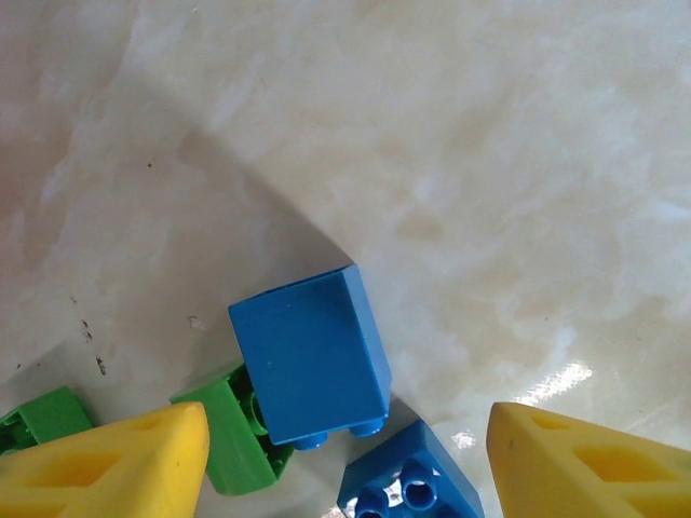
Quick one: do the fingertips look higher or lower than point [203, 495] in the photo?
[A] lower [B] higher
[B] higher
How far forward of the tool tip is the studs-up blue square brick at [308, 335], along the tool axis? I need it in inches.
0.8 in.
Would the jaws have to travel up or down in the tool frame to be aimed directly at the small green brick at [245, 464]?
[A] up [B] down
[B] down
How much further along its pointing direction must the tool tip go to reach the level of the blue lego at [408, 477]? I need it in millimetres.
9 mm.
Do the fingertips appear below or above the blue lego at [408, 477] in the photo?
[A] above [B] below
[A] above
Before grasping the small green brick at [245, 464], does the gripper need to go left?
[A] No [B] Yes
[B] Yes
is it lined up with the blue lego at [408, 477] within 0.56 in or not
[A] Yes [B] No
[B] No
